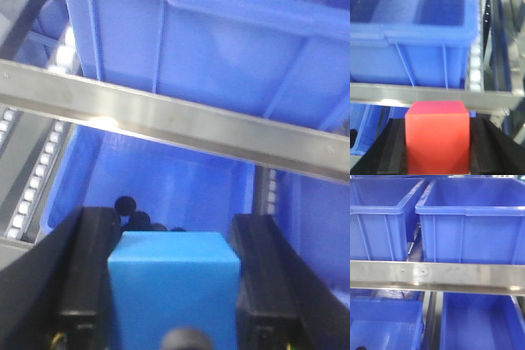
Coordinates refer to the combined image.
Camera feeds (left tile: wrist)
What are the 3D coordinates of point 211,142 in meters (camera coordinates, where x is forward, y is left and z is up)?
(0.477, -0.048, 0.043)

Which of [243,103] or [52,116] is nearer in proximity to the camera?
[243,103]

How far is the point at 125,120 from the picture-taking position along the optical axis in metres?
0.472

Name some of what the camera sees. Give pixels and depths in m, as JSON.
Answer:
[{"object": "shelf", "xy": [157, 120], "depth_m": 0.460}, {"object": "blue block", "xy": [174, 291], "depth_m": 0.095}]

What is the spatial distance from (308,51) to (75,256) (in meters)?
0.309

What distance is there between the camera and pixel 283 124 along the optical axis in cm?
42.6

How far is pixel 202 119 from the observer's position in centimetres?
44.0

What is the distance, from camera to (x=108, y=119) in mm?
482

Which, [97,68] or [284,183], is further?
[284,183]

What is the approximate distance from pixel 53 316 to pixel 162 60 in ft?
1.106

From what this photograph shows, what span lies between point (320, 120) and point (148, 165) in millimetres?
552

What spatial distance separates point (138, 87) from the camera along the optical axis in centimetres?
42.9

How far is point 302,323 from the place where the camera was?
73 millimetres

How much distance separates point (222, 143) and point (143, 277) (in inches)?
15.56

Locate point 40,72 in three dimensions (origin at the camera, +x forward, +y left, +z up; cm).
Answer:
(41.7, 15.8, 12.1)

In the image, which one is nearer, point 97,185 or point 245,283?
point 245,283

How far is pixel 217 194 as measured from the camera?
2.995 feet

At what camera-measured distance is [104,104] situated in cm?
45.2
